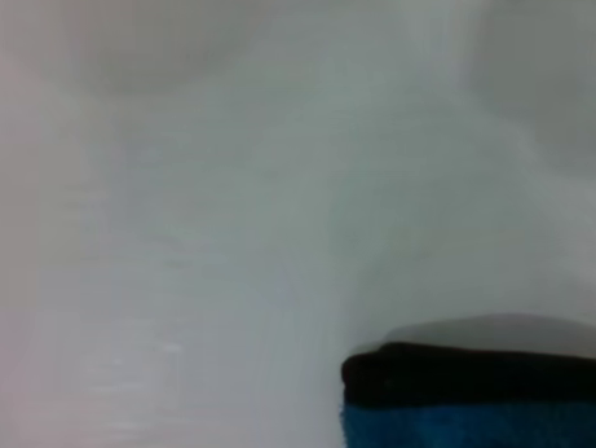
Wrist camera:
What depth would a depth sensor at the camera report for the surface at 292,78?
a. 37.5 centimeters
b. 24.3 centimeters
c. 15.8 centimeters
b
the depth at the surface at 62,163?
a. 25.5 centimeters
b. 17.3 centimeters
a
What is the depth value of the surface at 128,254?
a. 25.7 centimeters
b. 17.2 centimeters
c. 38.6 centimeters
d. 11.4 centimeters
a
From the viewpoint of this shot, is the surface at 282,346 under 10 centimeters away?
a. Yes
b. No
b
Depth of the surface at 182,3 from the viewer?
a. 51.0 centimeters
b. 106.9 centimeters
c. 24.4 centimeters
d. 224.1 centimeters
c
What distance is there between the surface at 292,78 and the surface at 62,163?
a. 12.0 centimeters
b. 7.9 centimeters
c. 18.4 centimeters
b
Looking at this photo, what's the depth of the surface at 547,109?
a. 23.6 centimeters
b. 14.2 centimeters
a
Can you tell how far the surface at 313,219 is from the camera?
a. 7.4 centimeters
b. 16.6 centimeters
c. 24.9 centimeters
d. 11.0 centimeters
c
